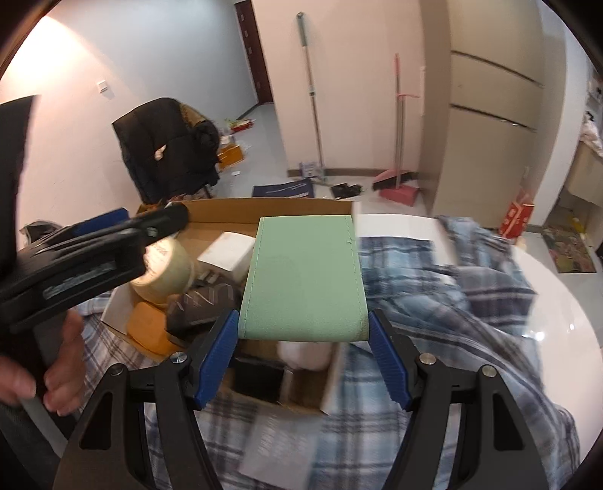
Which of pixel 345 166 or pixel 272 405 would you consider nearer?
pixel 272 405

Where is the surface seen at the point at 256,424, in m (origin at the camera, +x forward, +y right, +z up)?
(0.127, -0.031, -0.122)

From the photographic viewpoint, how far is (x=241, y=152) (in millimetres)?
2022

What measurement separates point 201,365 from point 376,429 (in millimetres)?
139

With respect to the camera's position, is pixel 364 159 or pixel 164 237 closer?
pixel 164 237

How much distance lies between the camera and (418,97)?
1.017 meters

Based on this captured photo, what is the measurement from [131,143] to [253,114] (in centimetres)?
271.5

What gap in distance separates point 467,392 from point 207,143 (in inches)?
54.66

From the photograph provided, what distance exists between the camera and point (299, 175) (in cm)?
167.8

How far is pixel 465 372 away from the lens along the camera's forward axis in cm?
6.4

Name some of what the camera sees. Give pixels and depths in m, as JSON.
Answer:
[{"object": "blue plaid cloth", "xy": [433, 302], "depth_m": 0.163}, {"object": "mint green stitched rectangular case", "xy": [303, 281], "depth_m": 0.134}]

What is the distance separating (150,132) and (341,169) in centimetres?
127.8

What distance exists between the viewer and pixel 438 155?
93.9 cm

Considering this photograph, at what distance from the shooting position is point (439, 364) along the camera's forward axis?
0.220 ft

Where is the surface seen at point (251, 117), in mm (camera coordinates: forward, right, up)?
(3057, -753, 2041)

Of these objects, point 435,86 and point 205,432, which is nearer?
point 205,432

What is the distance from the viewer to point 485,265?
170mm

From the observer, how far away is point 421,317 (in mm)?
158
